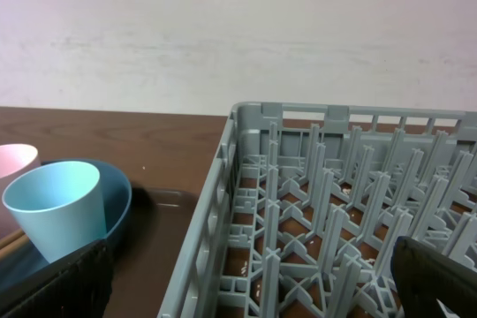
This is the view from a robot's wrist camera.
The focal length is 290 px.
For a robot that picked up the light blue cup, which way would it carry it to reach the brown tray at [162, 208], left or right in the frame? right
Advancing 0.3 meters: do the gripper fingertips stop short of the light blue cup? no
